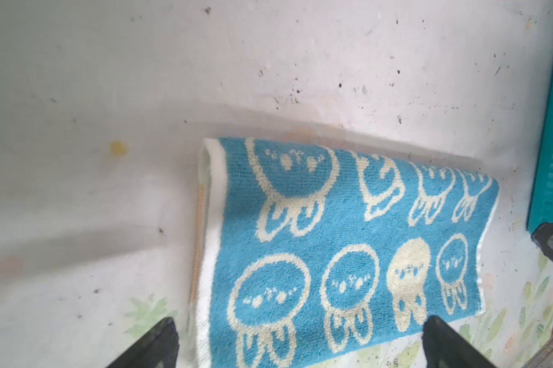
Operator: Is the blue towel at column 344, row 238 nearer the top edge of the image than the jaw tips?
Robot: yes
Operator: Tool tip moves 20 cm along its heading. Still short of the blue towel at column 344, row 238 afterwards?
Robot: no
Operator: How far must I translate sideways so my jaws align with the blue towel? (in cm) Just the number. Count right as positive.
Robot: +2.8
